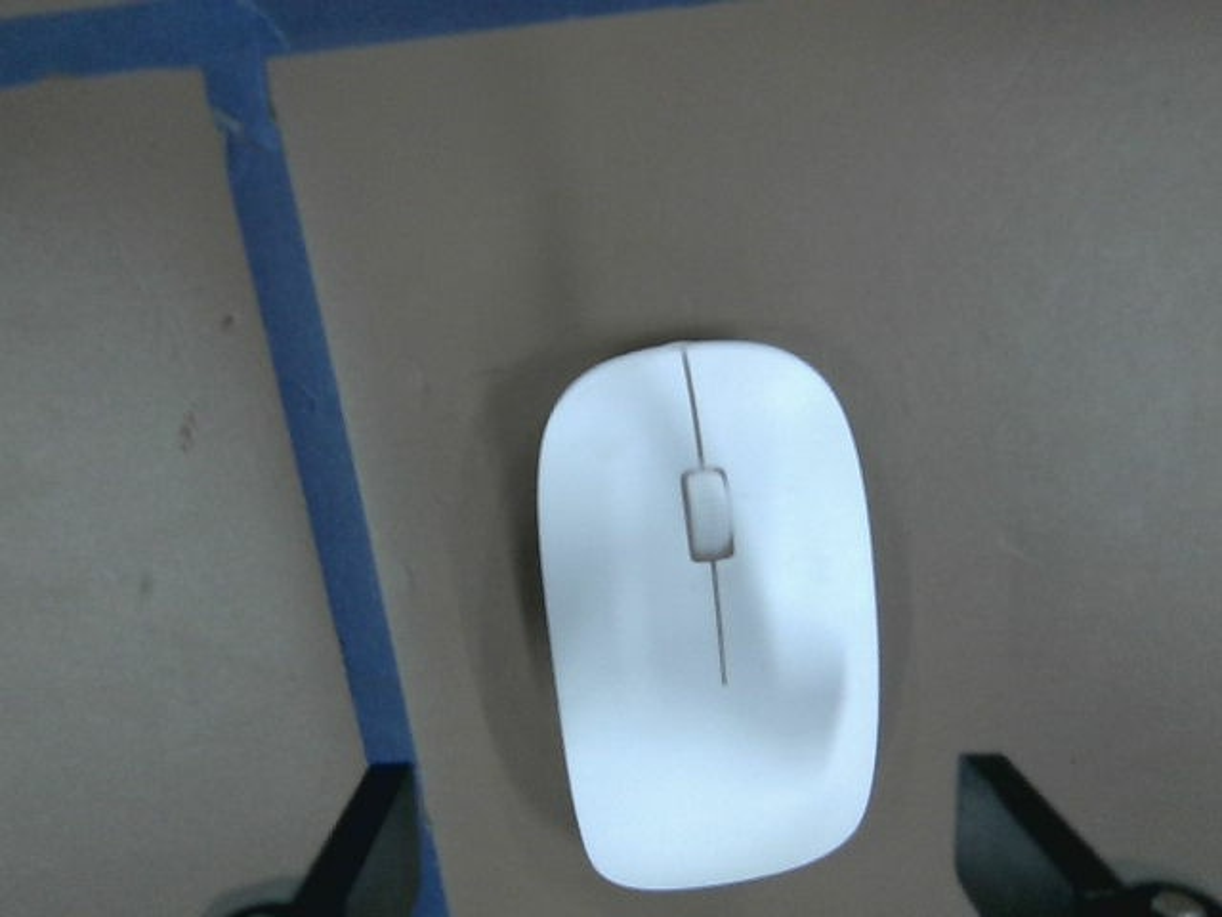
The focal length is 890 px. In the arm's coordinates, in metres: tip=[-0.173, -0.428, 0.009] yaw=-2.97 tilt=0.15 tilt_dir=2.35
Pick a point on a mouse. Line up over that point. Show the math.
Mouse: pixel (707, 558)
Where the gripper would land: (680, 778)
Gap right in the image: about 0.003 m
Gap up in the image: about 0.043 m
Image right, in the arm's axes = (cos(yaw), sin(yaw)) = (cos(-2.97), sin(-2.97)) = (-0.985, -0.171)
Image up, in the arm's axes = (-sin(yaw), cos(yaw)) = (0.171, -0.985)
Move = gap right * image right + gap up * image up = 0.003 * (-0.985, -0.171) + 0.043 * (0.171, -0.985) = (0.004, -0.043) m
Goal = tip + move = (-0.173, -0.428) + (0.004, -0.043) = (-0.169, -0.471) m
Length of the move = sqrt(0.004^2 + (-0.043)^2) = 0.043 m
Lined up before the move (within 0.02 m)? 0.043 >= 0.02, so no
